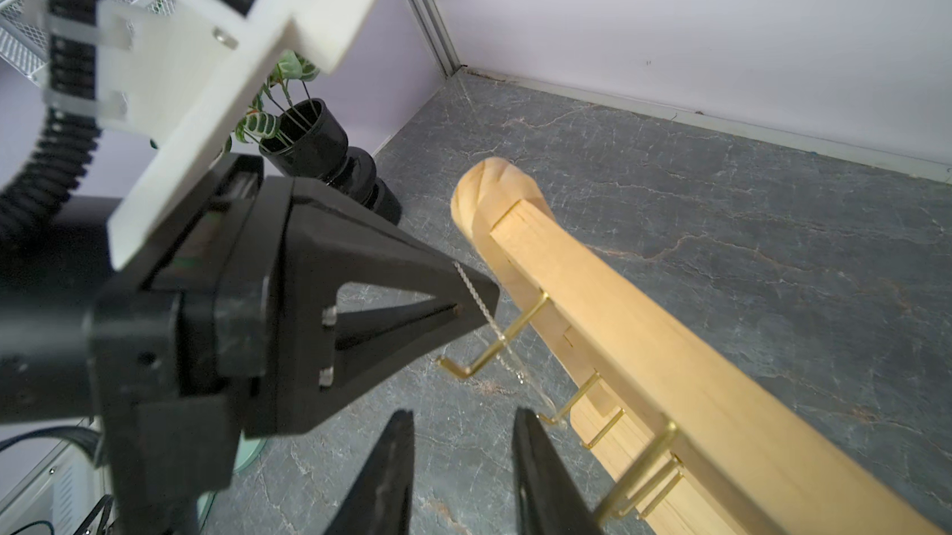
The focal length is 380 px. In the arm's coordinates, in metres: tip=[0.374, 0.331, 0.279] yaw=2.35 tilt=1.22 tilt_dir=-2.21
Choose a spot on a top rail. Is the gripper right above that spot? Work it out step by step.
Top rail: at (647, 345)
Going straight down, the gripper lands at: (599, 530)
Error right in the picture ≈ 0.049 m
Error up in the picture ≈ 0.017 m
Picture right, in the arm's axes = (cos(yaw), sin(yaw)) = (cos(2.35), sin(2.35)) = (-0.703, 0.711)
Picture up, in the arm's axes = (-sin(yaw), cos(yaw)) = (-0.711, -0.703)
Move = error right × picture right + error up × picture up = 0.049 × (-0.703, 0.711) + 0.017 × (-0.711, -0.703) = (-0.047, 0.023) m
Target = tip + move = (0.374, 0.331) + (-0.047, 0.023) = (0.327, 0.354) m
Length of the move = √((-0.047)² + 0.023²) = 0.052 m
Lined up (within 0.02 m)? 0.052 ≥ 0.02, so no
